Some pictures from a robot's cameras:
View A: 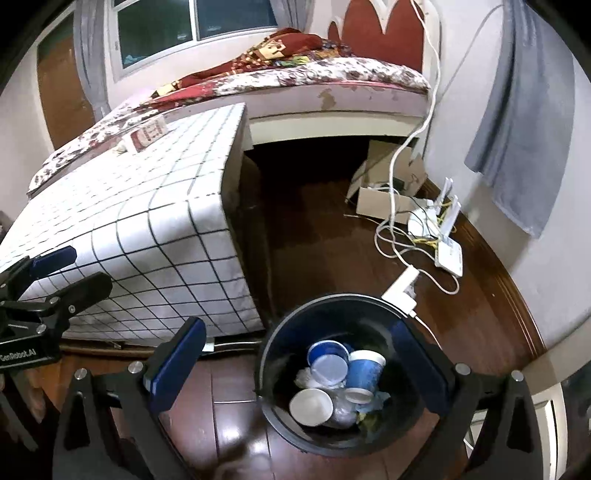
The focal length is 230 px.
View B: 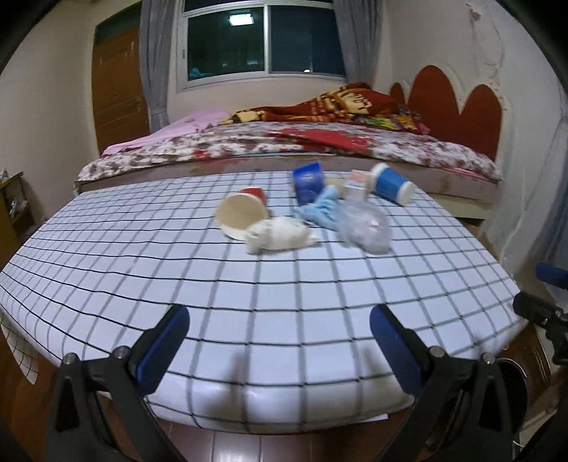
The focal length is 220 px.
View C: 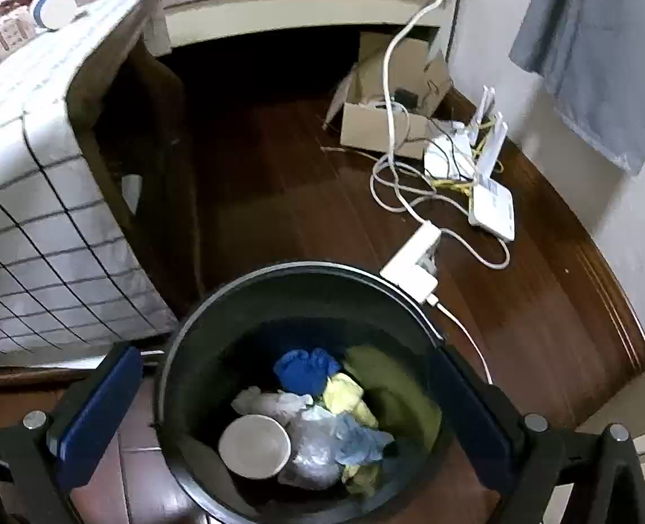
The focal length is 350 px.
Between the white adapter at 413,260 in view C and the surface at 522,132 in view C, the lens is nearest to the white adapter at 413,260 in view C.
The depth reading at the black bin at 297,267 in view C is 0.312 m.
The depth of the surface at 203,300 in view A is 0.283 m.
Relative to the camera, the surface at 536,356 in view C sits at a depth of 0.510 m.
